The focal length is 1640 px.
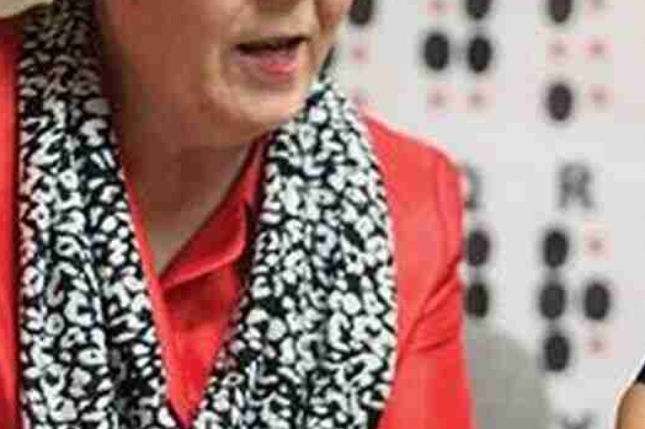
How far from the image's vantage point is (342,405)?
3.18 ft

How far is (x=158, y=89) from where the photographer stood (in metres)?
0.96

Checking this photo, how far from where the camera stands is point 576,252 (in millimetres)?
1324

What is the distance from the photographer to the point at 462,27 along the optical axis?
1.37 m

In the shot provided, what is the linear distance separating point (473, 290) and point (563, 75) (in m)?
0.19

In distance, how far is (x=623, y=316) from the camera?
1.29 m

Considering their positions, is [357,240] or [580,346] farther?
[580,346]

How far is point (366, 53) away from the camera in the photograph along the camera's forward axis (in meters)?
1.40

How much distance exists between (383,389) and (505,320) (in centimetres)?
37

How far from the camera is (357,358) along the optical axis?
98 centimetres

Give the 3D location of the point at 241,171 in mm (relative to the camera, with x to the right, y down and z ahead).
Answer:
(-49, -27, 1022)

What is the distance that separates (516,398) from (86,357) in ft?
1.65

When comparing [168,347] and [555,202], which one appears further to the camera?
[555,202]

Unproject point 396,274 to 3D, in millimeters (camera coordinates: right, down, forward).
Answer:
(47, 38, 1026)

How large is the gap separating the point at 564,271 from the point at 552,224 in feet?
0.14

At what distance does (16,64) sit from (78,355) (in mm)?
187

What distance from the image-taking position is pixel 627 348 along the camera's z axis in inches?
50.4

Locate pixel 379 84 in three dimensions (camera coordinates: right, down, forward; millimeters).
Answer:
(49, -111, 1395)

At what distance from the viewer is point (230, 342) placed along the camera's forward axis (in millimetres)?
967

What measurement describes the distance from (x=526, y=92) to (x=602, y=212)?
4.8 inches
